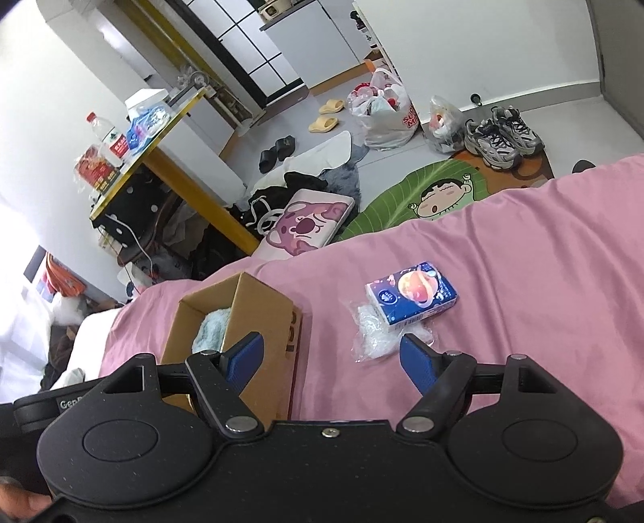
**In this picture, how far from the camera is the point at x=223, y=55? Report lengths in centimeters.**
221.7 cm.

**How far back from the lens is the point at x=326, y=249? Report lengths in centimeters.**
40.2 cm.

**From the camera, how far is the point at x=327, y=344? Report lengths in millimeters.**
320 mm.

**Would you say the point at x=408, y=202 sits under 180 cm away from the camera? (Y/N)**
Y.

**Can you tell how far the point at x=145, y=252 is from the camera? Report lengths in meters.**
1.152 m.

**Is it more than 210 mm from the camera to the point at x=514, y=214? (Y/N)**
Y.

